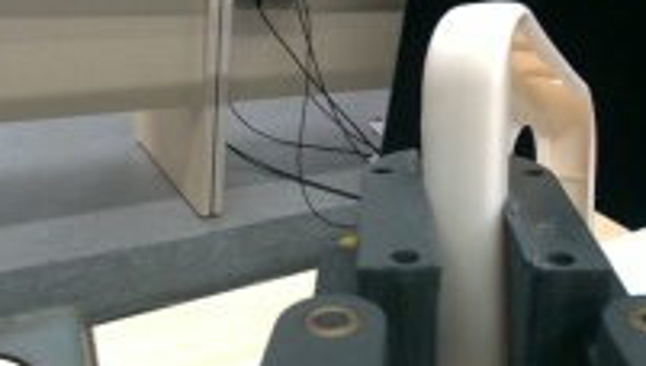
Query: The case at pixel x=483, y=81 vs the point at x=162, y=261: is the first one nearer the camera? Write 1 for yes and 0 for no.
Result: 1
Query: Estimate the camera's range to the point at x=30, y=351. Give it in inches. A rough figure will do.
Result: 10
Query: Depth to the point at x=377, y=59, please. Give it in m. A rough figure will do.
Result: 1.90
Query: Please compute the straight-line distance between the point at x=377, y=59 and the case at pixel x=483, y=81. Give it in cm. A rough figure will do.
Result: 184
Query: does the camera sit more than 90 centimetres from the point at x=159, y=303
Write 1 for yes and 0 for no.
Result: 1
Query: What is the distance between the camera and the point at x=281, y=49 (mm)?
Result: 1757
